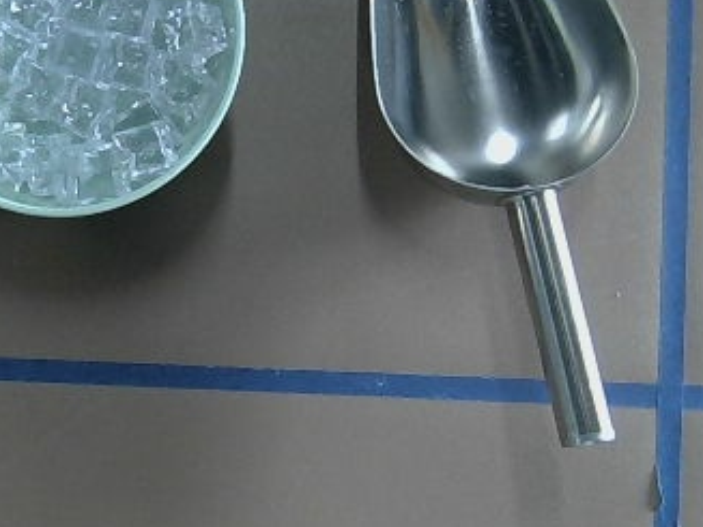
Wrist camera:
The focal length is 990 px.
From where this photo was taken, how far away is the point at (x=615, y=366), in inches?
16.7 inches
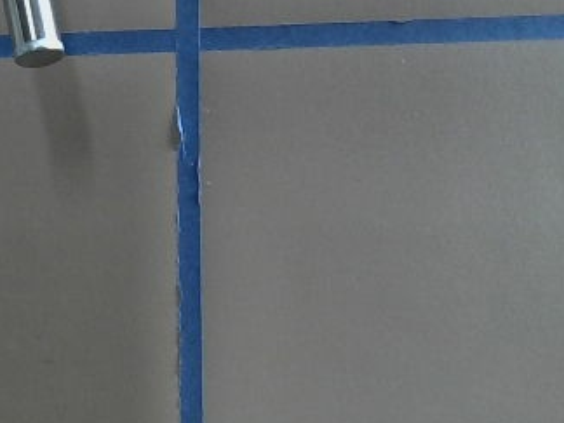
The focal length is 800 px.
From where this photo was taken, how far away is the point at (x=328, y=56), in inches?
13.6 inches
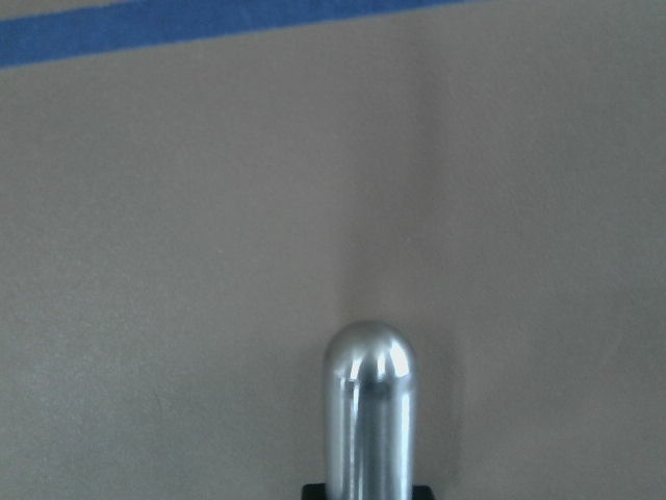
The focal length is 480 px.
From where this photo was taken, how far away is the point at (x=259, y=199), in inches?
4.9 inches
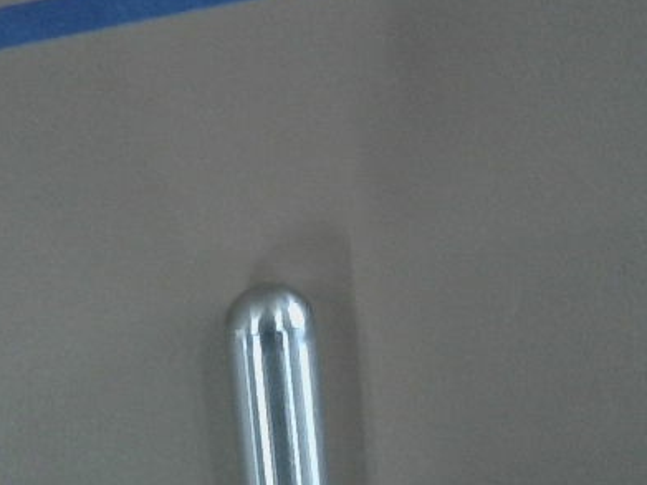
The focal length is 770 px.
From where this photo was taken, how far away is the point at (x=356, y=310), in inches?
8.5 inches
